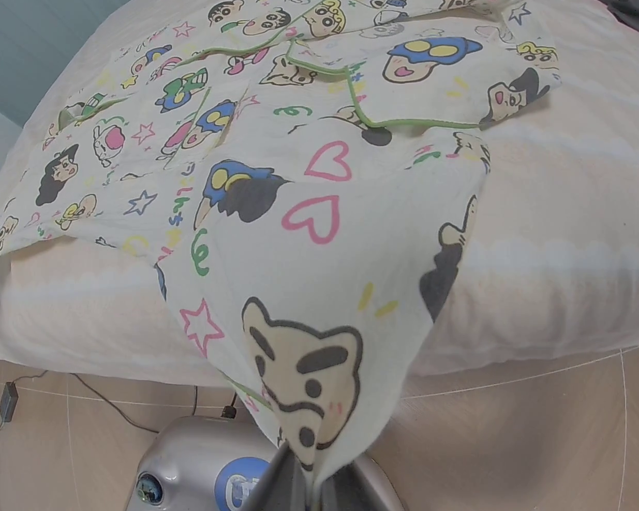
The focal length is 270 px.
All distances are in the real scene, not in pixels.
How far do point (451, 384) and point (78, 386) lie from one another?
3.545ft

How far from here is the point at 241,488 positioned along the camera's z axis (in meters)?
0.231

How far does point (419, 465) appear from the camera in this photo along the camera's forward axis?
0.396 m

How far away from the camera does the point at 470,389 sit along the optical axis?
0.435 meters

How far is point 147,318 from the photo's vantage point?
0.151m

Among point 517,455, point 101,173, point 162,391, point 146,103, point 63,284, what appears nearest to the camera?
point 63,284

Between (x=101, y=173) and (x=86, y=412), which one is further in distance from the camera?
(x=86, y=412)

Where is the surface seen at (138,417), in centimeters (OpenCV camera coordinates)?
(-48.5, 41.7, 53.6)

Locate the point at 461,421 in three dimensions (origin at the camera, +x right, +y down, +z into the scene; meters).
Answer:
(0.277, 0.304, 0.413)

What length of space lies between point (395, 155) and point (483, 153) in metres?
0.046

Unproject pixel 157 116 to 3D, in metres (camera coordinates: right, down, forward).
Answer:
(-0.140, -0.128, 0.204)

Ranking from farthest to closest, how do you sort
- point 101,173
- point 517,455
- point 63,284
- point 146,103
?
point 517,455, point 146,103, point 101,173, point 63,284

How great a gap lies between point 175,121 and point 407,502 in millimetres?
675

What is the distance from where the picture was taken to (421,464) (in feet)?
1.298

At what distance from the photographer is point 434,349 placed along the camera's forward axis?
14.3 centimetres

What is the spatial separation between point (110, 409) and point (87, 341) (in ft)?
2.217

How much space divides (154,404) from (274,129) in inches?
28.07

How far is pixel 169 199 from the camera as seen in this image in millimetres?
150

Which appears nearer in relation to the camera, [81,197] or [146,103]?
[81,197]

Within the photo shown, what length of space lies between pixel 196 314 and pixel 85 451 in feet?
3.299

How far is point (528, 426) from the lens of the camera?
37.8 centimetres

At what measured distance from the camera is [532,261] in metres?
0.115

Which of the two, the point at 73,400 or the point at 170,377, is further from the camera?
the point at 73,400
